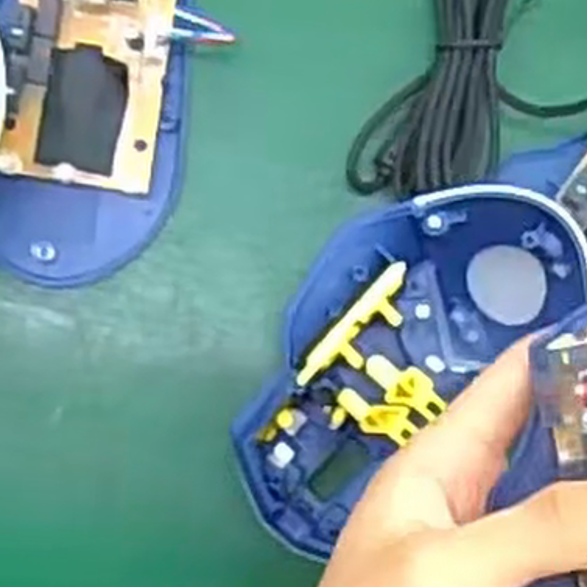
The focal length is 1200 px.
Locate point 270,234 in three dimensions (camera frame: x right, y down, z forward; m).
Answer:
(-0.007, -0.018, 0.374)

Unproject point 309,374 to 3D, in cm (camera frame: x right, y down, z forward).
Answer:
(0.5, 2.3, 34.3)

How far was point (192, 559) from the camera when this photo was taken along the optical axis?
36.7cm

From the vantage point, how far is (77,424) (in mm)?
370

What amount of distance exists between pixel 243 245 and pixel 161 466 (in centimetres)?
7.2

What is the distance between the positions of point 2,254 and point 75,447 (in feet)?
0.20

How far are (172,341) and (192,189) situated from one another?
0.156 feet

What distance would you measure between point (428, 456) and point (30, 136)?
0.16m

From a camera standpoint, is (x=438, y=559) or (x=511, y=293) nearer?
(x=438, y=559)

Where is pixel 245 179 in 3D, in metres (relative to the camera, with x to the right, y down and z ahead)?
(-0.014, -0.035, 0.377)

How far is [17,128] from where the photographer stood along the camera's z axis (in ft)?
1.20

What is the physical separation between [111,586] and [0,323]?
0.282 ft

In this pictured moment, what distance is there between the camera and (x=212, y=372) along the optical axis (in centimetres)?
36.8

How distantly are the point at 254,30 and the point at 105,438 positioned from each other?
0.13 metres

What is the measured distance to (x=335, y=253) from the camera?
339 mm

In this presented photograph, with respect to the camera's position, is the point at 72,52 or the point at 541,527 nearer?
the point at 541,527

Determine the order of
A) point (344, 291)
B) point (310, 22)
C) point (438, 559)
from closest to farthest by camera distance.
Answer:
point (438, 559)
point (344, 291)
point (310, 22)

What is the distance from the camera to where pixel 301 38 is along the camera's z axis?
15.03 inches

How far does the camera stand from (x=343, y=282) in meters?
0.34

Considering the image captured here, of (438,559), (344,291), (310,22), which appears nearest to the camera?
(438,559)

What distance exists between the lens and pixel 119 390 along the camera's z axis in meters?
0.37

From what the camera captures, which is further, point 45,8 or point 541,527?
point 45,8

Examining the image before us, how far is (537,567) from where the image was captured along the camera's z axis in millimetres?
262
